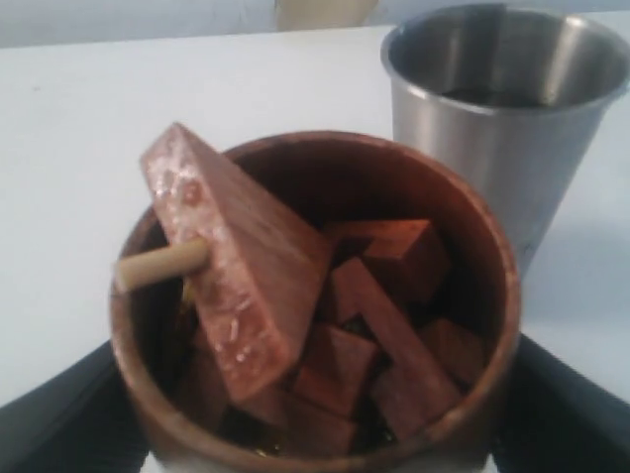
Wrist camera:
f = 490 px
### Can you tell how far pixel x=490, y=86 is from the camera?
A. 217 millimetres
B. 78 millimetres
C. 130 millimetres
D. 47 millimetres
A. 217 millimetres

### Compare the depth of pixel x=591, y=268 and pixel x=560, y=186; which is closer to the camera?
A. pixel x=560, y=186
B. pixel x=591, y=268
A. pixel x=560, y=186

### How far away from the viewer does pixel x=557, y=445 sit?
A. 77 millimetres
B. 148 millimetres
A. 77 millimetres

### I need to know which of pixel x=617, y=298 and pixel x=246, y=119 is farther from the camera.
A. pixel x=617, y=298
B. pixel x=246, y=119
B. pixel x=246, y=119

### If I'm looking through this camera, how far away is pixel x=39, y=48?
A. 1172 millimetres
B. 541 millimetres
B. 541 millimetres

### How much is the distance from pixel x=246, y=119 to pixel x=560, y=186?
A. 87 millimetres
B. 157 millimetres
C. 284 millimetres
C. 284 millimetres

### How much is the distance from pixel x=39, y=48 to pixel x=617, y=298?
A. 596 millimetres
B. 2340 millimetres
C. 1181 millimetres
A. 596 millimetres

